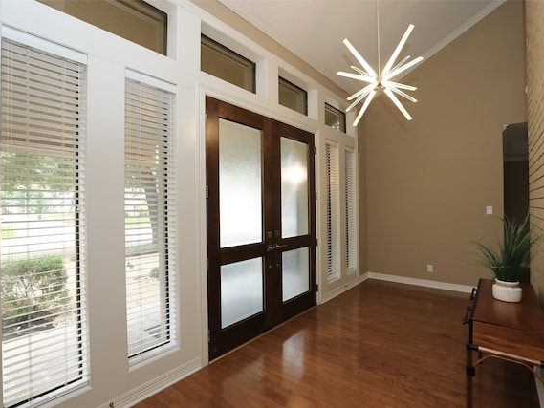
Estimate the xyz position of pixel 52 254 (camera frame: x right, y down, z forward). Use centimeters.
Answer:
(-130, 30, 178)

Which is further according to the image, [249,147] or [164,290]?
[249,147]

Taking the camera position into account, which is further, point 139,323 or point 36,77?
point 139,323

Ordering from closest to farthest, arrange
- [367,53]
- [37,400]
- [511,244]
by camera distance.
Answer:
1. [37,400]
2. [511,244]
3. [367,53]

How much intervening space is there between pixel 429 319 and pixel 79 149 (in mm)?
3874

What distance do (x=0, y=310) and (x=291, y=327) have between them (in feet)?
8.39

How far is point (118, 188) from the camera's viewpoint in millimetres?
2017

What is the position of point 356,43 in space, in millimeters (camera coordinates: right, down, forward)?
(1124, -2142, 3943)

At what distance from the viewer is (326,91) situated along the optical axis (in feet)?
14.1

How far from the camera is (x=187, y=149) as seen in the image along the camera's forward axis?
2.45 m

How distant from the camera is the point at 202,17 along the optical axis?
255 centimetres

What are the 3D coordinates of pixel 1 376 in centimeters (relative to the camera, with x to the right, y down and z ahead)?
(-139, 89, 155)

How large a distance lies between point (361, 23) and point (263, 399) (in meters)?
4.12

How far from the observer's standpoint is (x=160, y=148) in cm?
232

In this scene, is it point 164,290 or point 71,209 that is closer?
point 71,209

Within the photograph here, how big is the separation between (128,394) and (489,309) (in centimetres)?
249

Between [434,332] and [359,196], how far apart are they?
2.55 m

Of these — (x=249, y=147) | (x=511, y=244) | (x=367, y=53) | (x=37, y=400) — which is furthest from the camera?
(x=367, y=53)

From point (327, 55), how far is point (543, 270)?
3321mm

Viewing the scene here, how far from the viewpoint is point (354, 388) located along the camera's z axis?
87.8 inches

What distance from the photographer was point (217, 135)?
2701mm

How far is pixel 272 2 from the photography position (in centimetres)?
296

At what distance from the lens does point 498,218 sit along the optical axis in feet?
14.0
